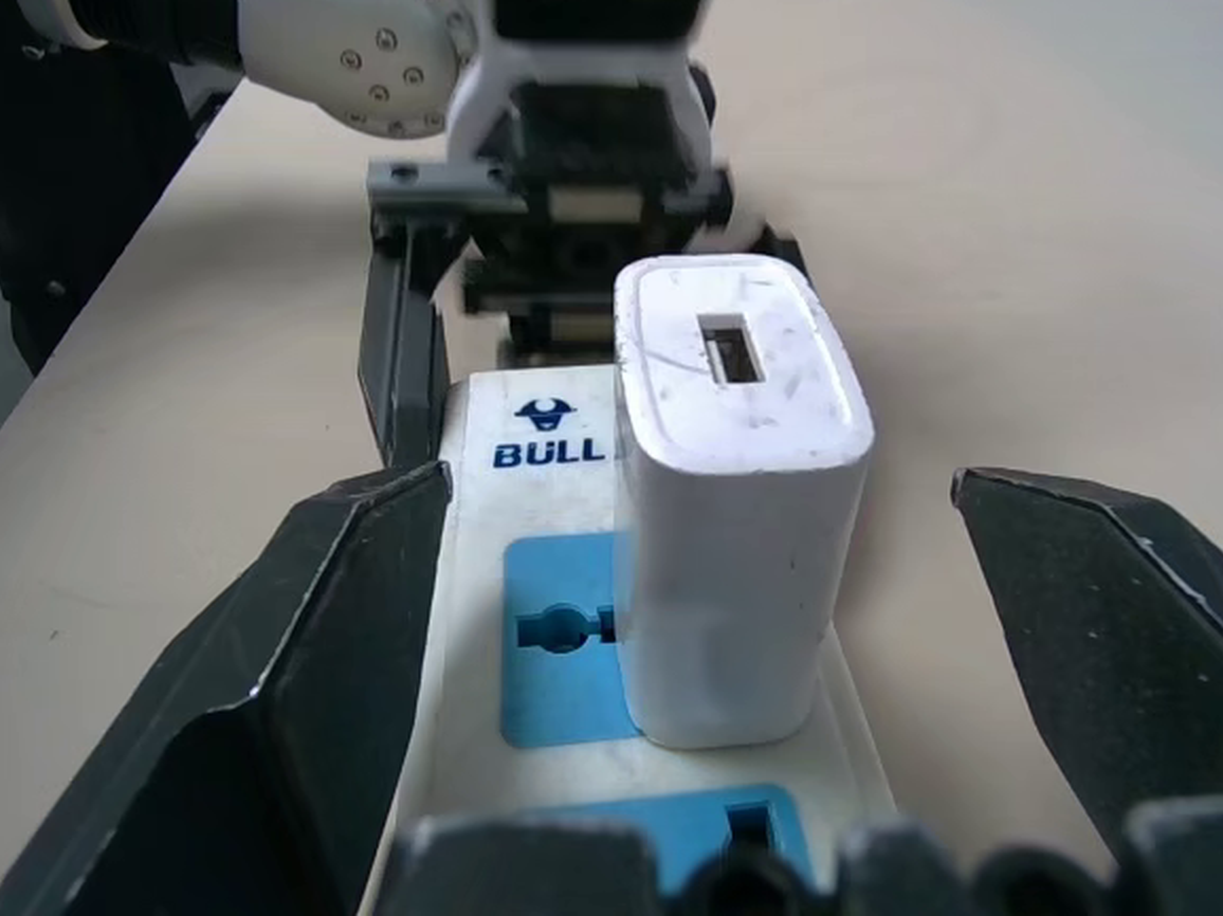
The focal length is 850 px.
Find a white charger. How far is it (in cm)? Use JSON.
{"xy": [737, 517], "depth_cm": 8.3}
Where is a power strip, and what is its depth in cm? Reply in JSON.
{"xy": [604, 749], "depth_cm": 10.4}
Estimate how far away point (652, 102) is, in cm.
17.6
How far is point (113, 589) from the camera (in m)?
0.168
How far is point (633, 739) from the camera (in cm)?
10.5
